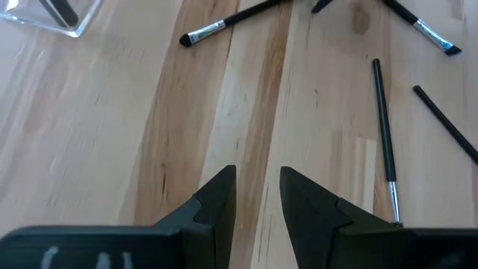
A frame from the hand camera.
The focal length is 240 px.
Question: What advance is still needed to bring the fingertips level with the thin black-handled brush @ (465, 145)? Roughly is fine.
Answer: Roughly 10 centimetres ahead of the tips.

Question: Should you shift left or right to be lined up with the thin black-handled brush @ (465, 145)?
Answer: Should be right.

Question: How far must I translate sideways so my jaws align with the silver ferrule @ (445, 45)? Roughly is fine.
Answer: Something like 18 centimetres to the right.

Question: wrist camera: gripper needs up or down to point at the silver ferrule @ (445, 45)?
Answer: Up from the camera's view.

Question: In the direction the gripper is pointing, how far off is the silver ferrule @ (445, 45)? Roughly is fine.
Answer: 14 centimetres along the approach axis.

